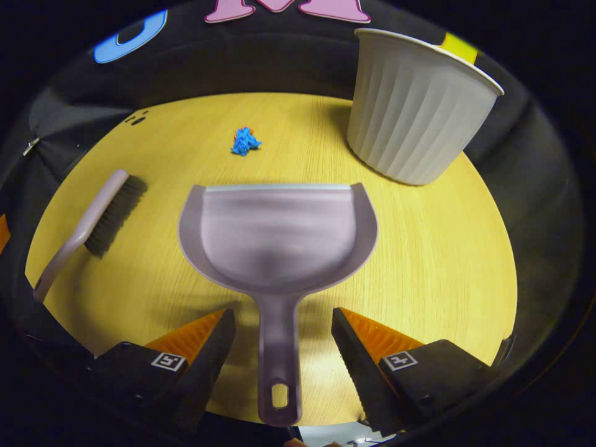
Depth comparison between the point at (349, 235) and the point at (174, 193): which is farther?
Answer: The point at (174, 193).
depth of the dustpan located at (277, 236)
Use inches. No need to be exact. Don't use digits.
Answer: Eight inches.
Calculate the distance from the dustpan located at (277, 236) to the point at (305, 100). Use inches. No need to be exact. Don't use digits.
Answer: Seventeen inches.
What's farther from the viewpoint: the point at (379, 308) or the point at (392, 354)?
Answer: The point at (379, 308).
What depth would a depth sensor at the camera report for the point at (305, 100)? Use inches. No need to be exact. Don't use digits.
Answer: Seventeen inches.
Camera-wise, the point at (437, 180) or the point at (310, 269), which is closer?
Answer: The point at (310, 269).
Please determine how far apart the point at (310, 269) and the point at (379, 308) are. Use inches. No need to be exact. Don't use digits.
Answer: Three inches.
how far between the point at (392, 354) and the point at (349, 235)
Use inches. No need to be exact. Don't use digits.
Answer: Six inches.
